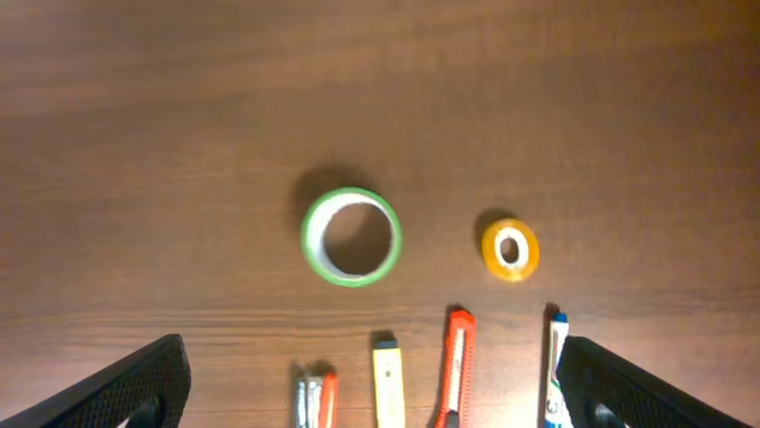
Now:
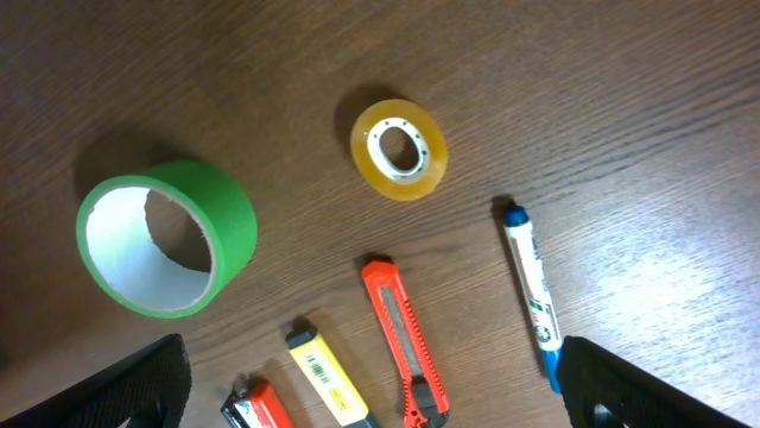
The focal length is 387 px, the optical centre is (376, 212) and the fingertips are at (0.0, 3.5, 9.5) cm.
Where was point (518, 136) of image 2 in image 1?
[573, 273]
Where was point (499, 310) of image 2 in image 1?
[525, 382]
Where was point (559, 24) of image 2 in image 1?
[612, 225]
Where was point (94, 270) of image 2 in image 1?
[307, 233]
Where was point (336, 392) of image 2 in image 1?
[391, 400]
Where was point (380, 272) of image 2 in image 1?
[464, 319]
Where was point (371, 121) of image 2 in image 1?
[503, 227]
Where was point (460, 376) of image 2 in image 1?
[480, 424]
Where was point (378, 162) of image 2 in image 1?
[496, 250]
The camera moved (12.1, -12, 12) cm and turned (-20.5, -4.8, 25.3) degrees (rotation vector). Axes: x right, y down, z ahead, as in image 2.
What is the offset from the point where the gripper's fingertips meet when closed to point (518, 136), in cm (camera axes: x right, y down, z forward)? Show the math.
In image 1: (573, 273)
Lens distortion: small
Without the rotation = (573, 273) rotated by (20.5, 4.8, -25.3) degrees = (602, 29)
Shift in y = 29 - 136 = -107 px
Pixels from centre = 29 - 212 = -183 px
Depth = (focal length * move down - pixels from centre * move ahead) / shift = (387 * (-12) - (-183) * 12) / (-107) = (-4644 - (-2196)) / (-107) = -2448 / (-107) = 22.9 cm
Right of the camera = (x - centre x) * depth / focal length = (518 - 376) * 22.9 / 387 = 8.4 cm
Down from the camera = (y - centre y) * depth / focal length = (136 - 212) * 22.9 / 387 = -4.5 cm
From the fingertips = (right, down, depth) - fingertips = (8.4, -4.5, 22.9) - (0.0, 3.5, 9.5) = (8.4, -8.0, 13.4) cm
Would the fingertips close on that exact spot? no
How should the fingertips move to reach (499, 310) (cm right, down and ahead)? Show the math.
In image 1: (525, 382)
Lens distortion: small
Without the rotation = (525, 382) rotated by (20.5, 4.8, -25.3) degrees = (582, 158)
Shift in y = 158 - 310 = -152 px
Pixels from centre = 158 - 212 = -54 px
Depth = (focal length * move down - pixels from centre * move ahead) / shift = (387 * (-12) - (-54) * 12) / (-152) = (-4644 - (-648)) / (-152) = -3996 / (-152) = 26.3 cm
Right of the camera = (x - centre x) * depth / focal length = (499 - 376) * 26.3 / 387 = 8.4 cm
Down from the camera = (y - centre y) * depth / focal length = (310 - 212) * 26.3 / 387 = 6.7 cm
From the fingertips = (right, down, depth) - fingertips = (8.4, 6.7, 26.3) - (0.0, 3.5, 9.5) = (8.4, 3.2, 16.8) cm
Would the fingertips close on that exact spot? no
